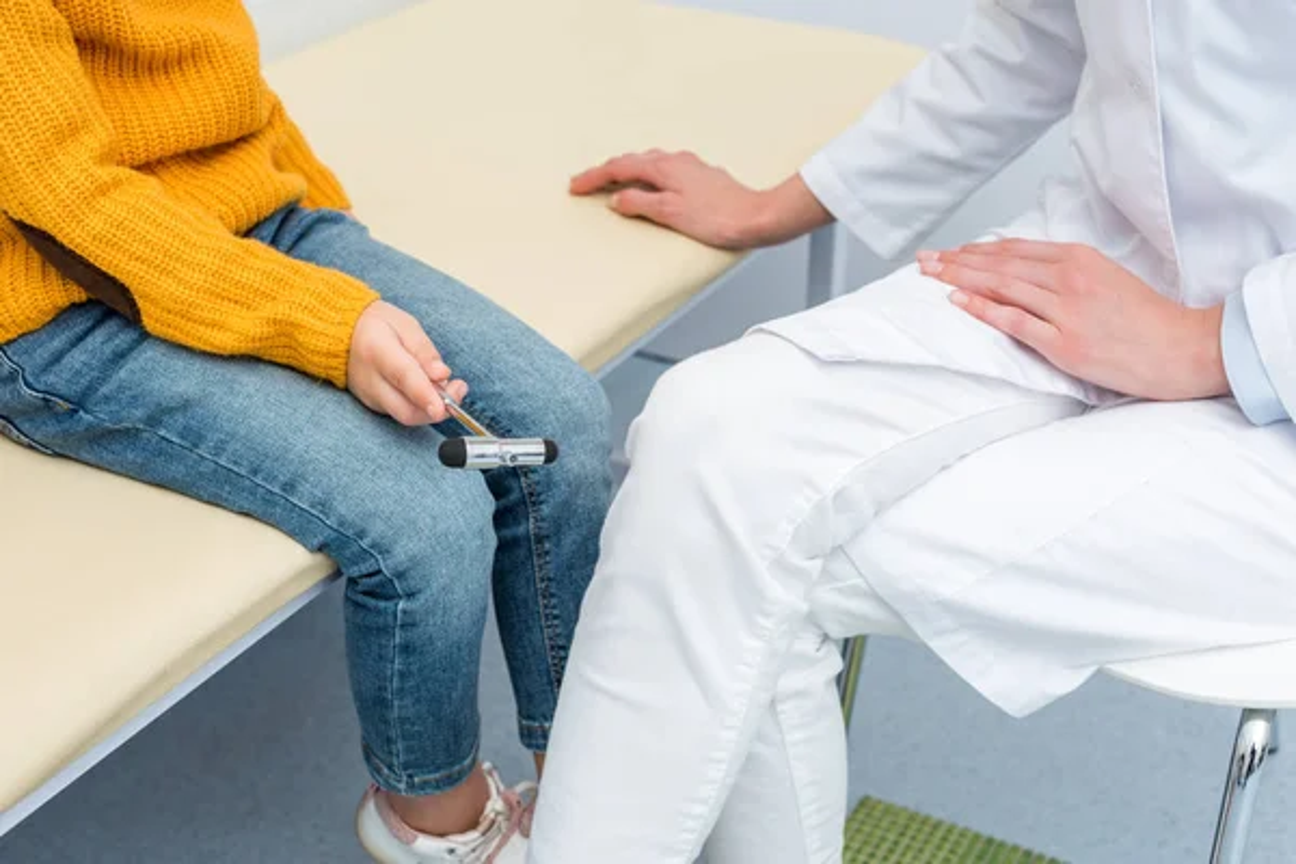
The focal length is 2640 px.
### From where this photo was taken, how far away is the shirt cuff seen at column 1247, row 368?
~180 centimetres

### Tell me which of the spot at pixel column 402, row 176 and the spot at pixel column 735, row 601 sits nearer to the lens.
The spot at pixel column 735, row 601

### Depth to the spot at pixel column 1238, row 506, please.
~175 centimetres

